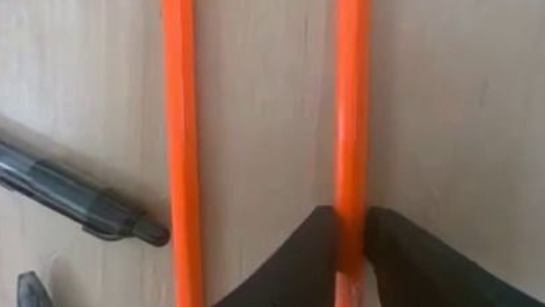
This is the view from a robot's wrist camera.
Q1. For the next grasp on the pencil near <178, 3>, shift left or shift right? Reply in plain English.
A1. With respect to the fingers, the pencil near <178, 3> is located on the left.

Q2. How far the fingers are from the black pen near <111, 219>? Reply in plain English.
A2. The black pen near <111, 219> lies roughly 5.5 centimetres from the fingertips.

